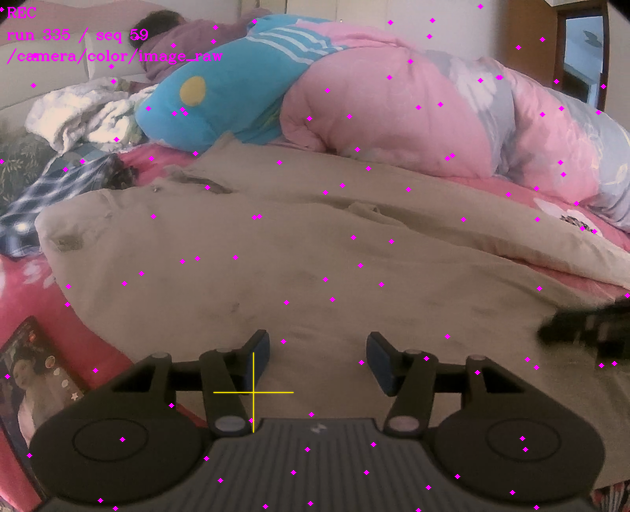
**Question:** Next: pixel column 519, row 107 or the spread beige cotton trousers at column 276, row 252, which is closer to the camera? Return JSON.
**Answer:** {"result": "spread beige cotton trousers at column 276, row 252"}

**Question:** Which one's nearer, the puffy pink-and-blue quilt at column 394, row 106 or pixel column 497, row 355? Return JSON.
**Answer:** {"result": "pixel column 497, row 355"}

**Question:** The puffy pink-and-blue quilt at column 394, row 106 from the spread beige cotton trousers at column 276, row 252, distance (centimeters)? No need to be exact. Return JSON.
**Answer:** {"result_cm": 34}

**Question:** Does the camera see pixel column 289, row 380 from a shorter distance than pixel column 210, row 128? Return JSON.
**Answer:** {"result": true}

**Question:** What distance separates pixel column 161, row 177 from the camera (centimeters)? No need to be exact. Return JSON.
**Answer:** {"result_cm": 37}

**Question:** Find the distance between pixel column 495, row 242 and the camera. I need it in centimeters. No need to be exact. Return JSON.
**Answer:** {"result_cm": 27}

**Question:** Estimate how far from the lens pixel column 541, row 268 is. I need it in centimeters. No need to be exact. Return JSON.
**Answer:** {"result_cm": 26}

